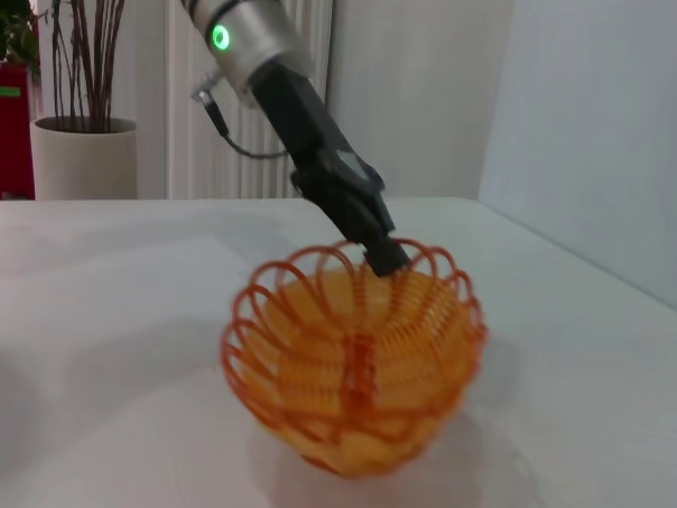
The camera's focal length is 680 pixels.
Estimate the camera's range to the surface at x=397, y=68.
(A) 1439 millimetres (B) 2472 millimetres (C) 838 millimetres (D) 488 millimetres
(A) 1439 millimetres
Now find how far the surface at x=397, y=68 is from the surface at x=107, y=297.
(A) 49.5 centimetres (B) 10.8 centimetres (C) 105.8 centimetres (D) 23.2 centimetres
(C) 105.8 centimetres
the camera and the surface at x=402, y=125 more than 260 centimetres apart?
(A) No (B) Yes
(A) No
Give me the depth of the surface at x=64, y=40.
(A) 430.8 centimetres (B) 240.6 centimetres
(B) 240.6 centimetres
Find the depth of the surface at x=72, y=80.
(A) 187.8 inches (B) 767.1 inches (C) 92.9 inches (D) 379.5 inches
(C) 92.9 inches
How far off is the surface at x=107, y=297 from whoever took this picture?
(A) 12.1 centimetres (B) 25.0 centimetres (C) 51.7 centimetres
(C) 51.7 centimetres
